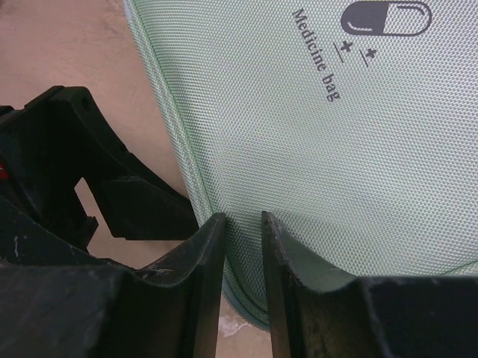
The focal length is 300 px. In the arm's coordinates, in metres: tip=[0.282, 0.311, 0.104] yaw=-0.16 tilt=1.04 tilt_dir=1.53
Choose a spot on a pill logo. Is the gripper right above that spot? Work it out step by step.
Pill logo: pixel (405, 19)
Where the gripper would land: (243, 219)
Error right in the image ≈ 0.081 m
Error up in the image ≈ 0.093 m
Image right, in the arm's axes = (cos(yaw), sin(yaw)) = (cos(-0.16), sin(-0.16)) = (0.987, -0.159)
Image up, in the arm's axes = (-sin(yaw), cos(yaw)) = (0.159, 0.987)
Move = error right × image right + error up × image up = 0.081 × (0.987, -0.159) + 0.093 × (0.159, 0.987) = (0.095, 0.079) m
Goal = tip + move = (0.282, 0.311) + (0.095, 0.079) = (0.377, 0.390) m
Length of the move = √(0.095² + 0.079²) = 0.124 m
Lined up (within 0.02 m)? 0.124 ≥ 0.02, so no
